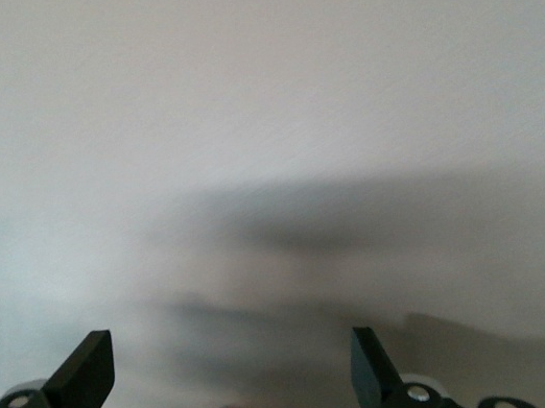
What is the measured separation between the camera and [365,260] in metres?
0.170

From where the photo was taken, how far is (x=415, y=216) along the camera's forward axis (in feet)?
0.520

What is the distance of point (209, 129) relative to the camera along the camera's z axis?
0.205m

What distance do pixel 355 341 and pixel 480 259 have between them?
0.054 metres

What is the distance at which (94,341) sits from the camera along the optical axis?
0.137 meters

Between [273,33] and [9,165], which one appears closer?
[273,33]

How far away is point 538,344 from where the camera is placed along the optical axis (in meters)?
0.141

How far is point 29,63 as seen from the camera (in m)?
0.281

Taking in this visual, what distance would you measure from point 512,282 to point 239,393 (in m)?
0.139

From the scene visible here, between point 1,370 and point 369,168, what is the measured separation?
14.10 inches

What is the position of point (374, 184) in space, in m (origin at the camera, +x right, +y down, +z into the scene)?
(0.041, -0.008, 0.165)

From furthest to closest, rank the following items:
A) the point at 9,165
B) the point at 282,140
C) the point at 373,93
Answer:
the point at 9,165 → the point at 282,140 → the point at 373,93

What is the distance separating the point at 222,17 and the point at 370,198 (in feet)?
0.375

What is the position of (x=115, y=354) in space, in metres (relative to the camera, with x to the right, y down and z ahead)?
(-0.100, 0.096, 0.257)

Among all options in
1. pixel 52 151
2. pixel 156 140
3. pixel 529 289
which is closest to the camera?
pixel 529 289

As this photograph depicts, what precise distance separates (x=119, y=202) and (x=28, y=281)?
0.128 meters

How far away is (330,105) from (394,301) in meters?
0.085

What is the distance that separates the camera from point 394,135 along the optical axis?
160mm

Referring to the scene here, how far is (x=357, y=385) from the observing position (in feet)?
0.467

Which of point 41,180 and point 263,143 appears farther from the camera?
point 41,180

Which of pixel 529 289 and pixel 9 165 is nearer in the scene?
pixel 529 289

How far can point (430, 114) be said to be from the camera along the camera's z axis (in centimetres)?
15.2

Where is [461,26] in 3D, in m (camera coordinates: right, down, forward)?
(0.068, -0.064, 0.144)
